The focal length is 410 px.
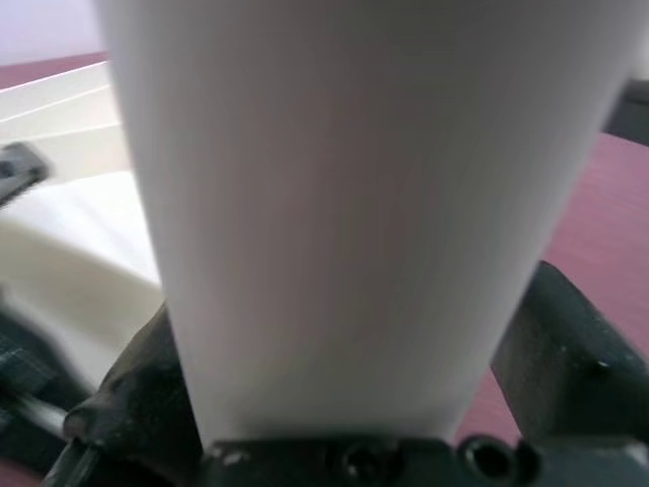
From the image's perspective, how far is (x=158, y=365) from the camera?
0.067 m

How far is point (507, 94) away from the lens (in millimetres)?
43

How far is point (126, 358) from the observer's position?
0.222 feet

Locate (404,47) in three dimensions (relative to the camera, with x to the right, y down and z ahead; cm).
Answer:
(0.7, -1.9, 4.0)

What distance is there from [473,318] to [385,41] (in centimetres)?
3.8

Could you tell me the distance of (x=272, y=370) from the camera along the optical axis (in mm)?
61

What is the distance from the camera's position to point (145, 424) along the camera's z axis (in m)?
0.062

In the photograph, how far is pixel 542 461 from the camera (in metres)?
0.053

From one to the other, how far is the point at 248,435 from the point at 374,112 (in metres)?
0.055

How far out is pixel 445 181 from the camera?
4.6 cm

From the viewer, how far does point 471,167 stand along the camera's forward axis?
46 millimetres

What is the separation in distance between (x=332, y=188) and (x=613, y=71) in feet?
0.107

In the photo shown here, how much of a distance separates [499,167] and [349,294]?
2.4cm

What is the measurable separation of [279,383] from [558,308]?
0.048m

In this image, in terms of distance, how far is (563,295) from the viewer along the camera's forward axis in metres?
0.072

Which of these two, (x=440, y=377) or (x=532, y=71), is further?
(x=440, y=377)

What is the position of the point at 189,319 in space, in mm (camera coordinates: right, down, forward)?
(-21, 12, 61)

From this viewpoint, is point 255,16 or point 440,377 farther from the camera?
point 440,377

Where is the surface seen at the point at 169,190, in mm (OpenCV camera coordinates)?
(-19, -6, 50)

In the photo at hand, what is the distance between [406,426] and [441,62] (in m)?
0.055
